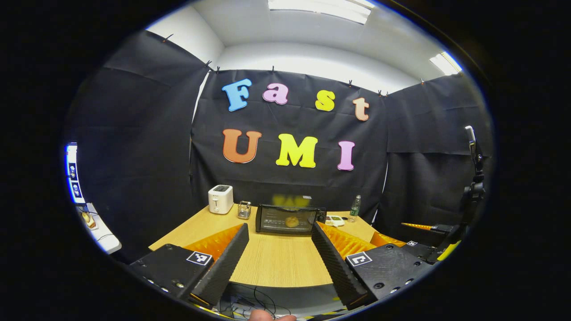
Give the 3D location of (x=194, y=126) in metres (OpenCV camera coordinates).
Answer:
(-0.705, -0.341, 0.923)

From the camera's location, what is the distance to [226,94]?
100.7cm

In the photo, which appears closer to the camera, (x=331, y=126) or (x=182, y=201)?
(x=182, y=201)

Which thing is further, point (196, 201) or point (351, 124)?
point (351, 124)

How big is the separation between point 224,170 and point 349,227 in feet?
3.183

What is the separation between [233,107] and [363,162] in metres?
1.217

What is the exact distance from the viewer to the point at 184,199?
0.863 metres

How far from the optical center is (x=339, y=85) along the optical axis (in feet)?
3.587

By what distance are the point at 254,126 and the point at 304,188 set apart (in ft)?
2.217

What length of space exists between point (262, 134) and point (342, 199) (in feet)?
2.926

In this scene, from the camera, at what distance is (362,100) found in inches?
43.14

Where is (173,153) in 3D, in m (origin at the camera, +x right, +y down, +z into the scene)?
(-0.751, -0.087, 0.746)

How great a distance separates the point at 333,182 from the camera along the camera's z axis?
43.74 inches

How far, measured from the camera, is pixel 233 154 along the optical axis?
3.387 ft

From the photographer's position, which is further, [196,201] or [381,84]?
[381,84]

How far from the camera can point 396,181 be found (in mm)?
948

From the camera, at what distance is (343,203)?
3.610 ft

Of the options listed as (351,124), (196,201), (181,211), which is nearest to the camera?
(181,211)

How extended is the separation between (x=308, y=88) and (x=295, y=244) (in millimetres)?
1296

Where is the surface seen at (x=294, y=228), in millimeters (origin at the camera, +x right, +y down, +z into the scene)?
(47, 345, 614)

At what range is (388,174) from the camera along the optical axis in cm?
104.3

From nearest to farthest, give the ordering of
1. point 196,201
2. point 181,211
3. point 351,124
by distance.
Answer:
point 181,211 < point 196,201 < point 351,124

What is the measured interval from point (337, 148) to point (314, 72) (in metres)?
0.864
